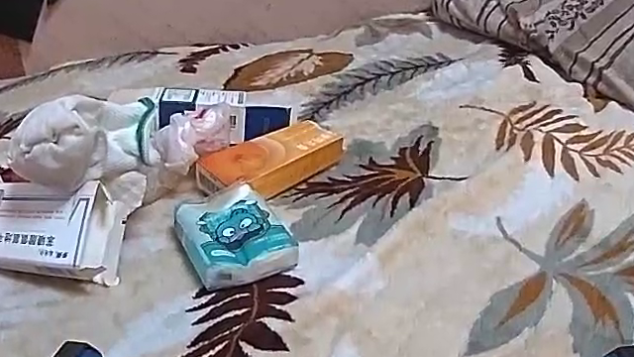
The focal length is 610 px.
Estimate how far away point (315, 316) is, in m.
0.299
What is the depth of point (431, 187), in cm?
42.5
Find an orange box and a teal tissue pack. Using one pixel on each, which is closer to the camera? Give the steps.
Orange box: pixel (271, 163), depth ~ 41.3 cm
Teal tissue pack: pixel (233, 239), depth ~ 33.8 cm
Compare the depths: 33.8 < 41.3
Answer: teal tissue pack
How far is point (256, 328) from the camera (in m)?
0.286
